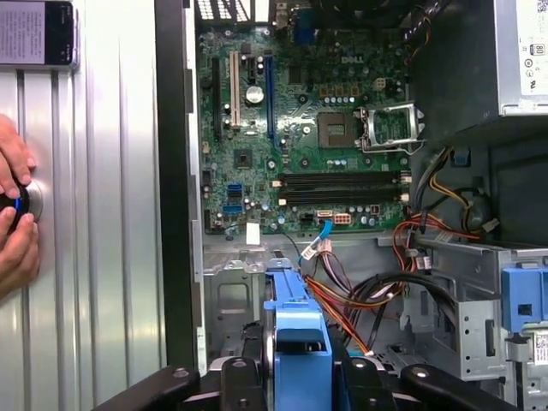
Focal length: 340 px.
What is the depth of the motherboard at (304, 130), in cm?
39.6
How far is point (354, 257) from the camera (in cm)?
41.0
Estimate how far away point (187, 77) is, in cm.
23.9
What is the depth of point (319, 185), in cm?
39.3
